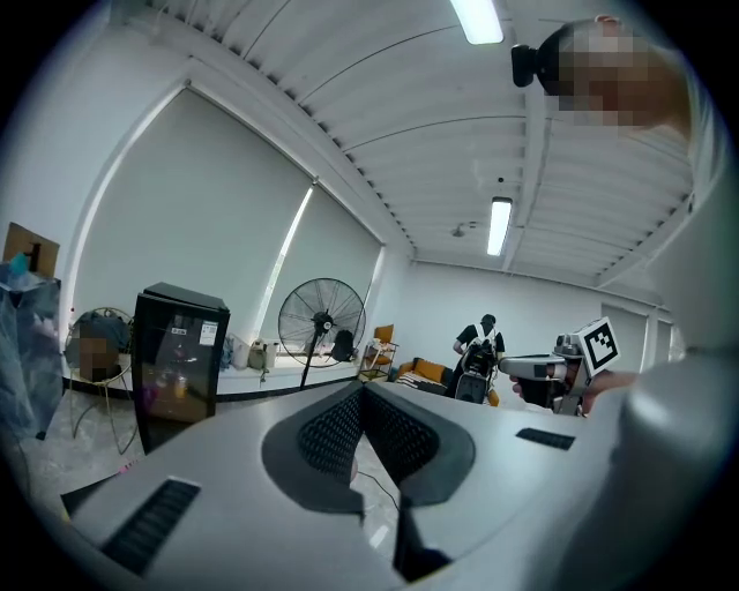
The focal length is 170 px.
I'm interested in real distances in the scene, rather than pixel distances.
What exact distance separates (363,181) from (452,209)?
4.236ft

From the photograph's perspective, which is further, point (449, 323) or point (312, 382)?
point (449, 323)

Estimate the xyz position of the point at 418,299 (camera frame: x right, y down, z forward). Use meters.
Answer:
(1.094, 0.024, 3.681)

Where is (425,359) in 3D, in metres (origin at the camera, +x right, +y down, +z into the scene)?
(1.158, 1.230, 3.310)

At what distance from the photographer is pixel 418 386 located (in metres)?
2.708

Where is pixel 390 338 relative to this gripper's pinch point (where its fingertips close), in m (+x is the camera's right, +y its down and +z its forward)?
(0.458, 0.765, 3.353)

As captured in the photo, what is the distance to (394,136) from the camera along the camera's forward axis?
135.8cm

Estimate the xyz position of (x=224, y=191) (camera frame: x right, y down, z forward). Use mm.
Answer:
(-1241, -934, 1119)

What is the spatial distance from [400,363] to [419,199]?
3.057 metres

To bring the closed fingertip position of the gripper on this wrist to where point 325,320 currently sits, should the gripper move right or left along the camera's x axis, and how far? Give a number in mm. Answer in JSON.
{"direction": "left", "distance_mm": 371}

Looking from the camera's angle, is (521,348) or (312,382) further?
(521,348)

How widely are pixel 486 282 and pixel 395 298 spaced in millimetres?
1906

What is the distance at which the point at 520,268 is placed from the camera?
8.872 feet

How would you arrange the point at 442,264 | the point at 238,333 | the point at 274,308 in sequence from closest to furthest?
the point at 238,333 → the point at 274,308 → the point at 442,264

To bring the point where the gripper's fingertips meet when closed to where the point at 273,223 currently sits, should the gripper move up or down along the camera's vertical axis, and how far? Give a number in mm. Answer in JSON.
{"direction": "up", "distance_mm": 822}

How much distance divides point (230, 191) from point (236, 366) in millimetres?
1576

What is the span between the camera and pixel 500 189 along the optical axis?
4.938ft

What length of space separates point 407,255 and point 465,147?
8.207ft

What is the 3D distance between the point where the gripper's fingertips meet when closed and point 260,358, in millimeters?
1817

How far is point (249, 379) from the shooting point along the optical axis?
143.5 centimetres

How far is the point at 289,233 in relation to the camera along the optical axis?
1.752 meters

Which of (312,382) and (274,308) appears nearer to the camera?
(274,308)

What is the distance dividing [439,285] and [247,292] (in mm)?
3380

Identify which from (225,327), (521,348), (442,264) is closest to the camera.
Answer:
(225,327)

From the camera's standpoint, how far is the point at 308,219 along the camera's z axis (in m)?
1.902

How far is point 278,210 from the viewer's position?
62.42 inches

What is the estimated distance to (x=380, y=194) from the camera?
2363 millimetres
